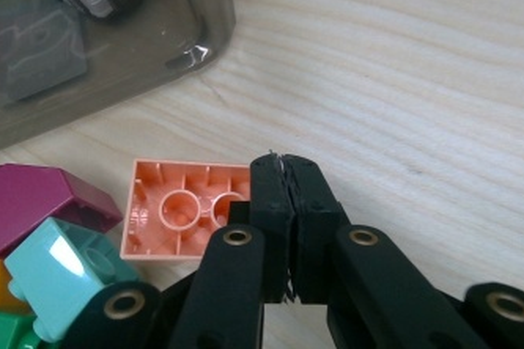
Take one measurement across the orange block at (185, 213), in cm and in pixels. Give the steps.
Actual size ≈ 2.7 cm
Edges: (183, 260), (188, 163)
Apparent size = sqrt((188 - 183)^2 + (260 - 163)^2) = 97 px
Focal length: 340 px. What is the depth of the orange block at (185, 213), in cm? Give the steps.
Depth = focal length * actual size / apparent size = 340 * 2.7 / 97 = 9.5 cm
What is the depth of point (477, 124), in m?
0.127
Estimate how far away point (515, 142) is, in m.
0.122
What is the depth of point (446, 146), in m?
0.126
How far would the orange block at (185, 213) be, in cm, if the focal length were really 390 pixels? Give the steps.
Depth = focal length * actual size / apparent size = 390 * 2.7 / 97 = 10.9 cm
